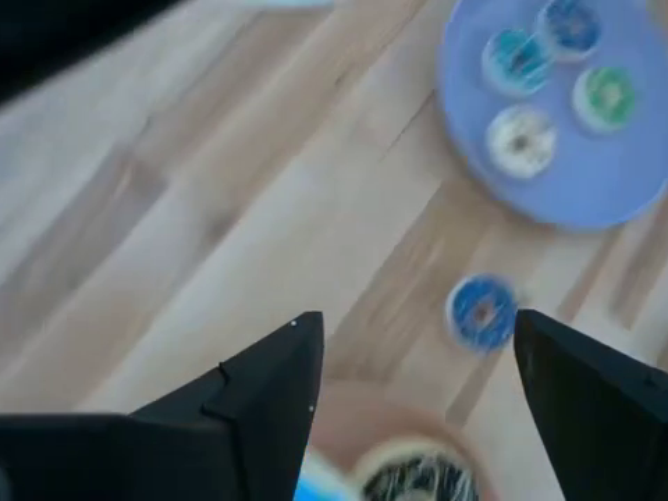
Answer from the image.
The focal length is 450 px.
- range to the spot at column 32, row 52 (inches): 10.8
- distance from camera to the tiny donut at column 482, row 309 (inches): 10.9
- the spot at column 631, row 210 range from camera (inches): 11.5
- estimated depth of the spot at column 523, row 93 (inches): 11.8
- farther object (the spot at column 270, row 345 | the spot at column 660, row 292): spot at column 660, row 292
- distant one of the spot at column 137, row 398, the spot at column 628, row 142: spot at column 628, row 142
